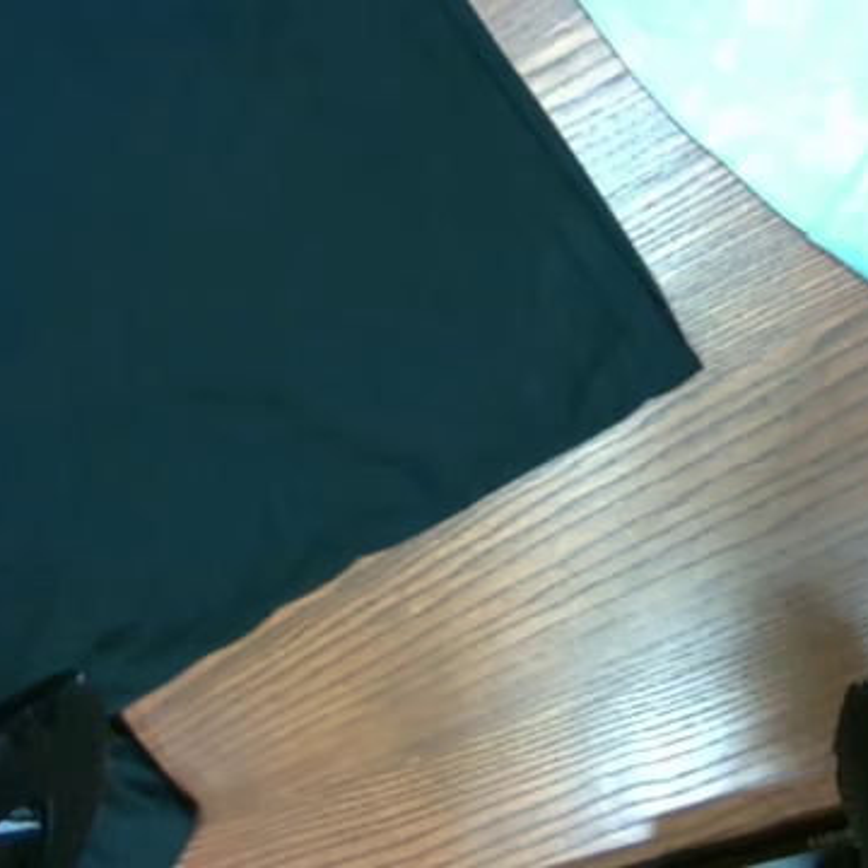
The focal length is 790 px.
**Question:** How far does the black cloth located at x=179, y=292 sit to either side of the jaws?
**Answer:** Left 0.152 meters

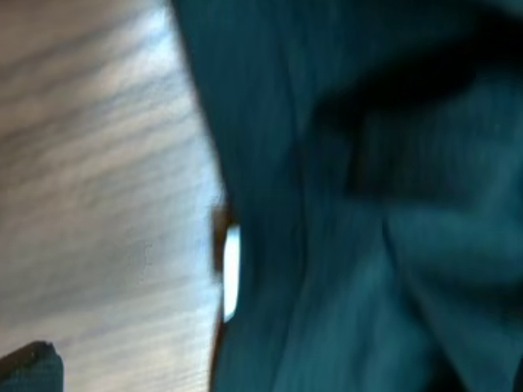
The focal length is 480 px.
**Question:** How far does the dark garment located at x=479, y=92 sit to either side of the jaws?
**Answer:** Right 0.043 meters

